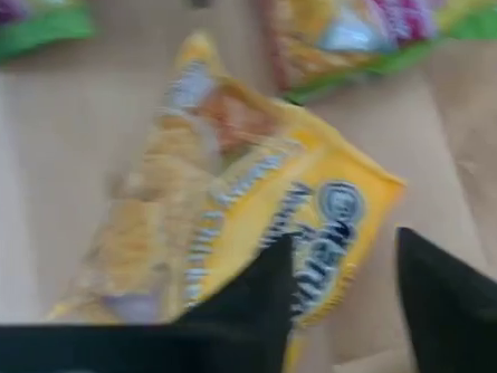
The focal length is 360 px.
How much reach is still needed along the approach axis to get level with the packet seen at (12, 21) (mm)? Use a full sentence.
The approach depth from the fingertips to the packet seen at (12, 21) is about 102 mm.

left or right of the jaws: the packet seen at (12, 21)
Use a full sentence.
With the gripper as reference, the packet seen at (12, 21) sits to the left.

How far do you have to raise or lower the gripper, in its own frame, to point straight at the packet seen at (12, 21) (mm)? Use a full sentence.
The up/down move of the end effector in its own frame that lines it up with the packet seen at (12, 21) is 72 mm up.

